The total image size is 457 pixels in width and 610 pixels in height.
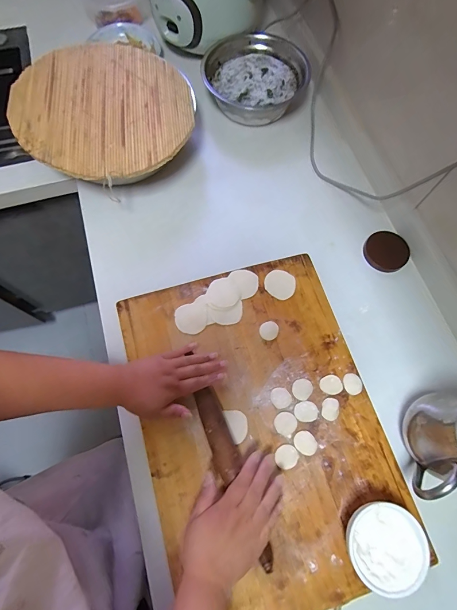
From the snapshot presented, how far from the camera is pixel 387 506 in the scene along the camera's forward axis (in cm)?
41.2

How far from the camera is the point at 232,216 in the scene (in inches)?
25.76

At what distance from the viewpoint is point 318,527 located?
1.464 feet

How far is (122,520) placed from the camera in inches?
24.01

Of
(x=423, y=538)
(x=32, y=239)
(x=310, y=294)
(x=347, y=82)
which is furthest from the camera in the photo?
(x=32, y=239)

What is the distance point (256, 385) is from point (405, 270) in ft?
1.20

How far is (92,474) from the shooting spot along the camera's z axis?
2.081 feet

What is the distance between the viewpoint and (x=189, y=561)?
0.38 meters

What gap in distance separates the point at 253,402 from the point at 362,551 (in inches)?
8.96

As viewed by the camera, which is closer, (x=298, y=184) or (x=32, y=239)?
(x=298, y=184)

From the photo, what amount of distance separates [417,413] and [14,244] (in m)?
0.97

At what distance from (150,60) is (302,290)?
0.55m

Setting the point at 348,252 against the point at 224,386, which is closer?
the point at 224,386

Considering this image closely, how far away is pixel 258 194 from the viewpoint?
666 mm

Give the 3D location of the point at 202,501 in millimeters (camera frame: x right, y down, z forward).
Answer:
(-33, 255, 413)

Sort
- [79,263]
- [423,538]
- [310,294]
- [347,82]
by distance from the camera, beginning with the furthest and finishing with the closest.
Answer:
[79,263] → [347,82] → [310,294] → [423,538]

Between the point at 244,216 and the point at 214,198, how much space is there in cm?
7.5

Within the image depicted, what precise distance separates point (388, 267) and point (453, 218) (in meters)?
0.15

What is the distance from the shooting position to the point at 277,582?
1.399ft

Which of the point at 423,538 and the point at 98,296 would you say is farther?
the point at 98,296

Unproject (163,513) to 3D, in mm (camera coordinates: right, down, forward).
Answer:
(-91, 293, 449)

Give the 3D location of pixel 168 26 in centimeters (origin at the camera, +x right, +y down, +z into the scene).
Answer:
(-13.3, -61.4, 70.5)

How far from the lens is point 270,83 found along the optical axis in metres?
0.67
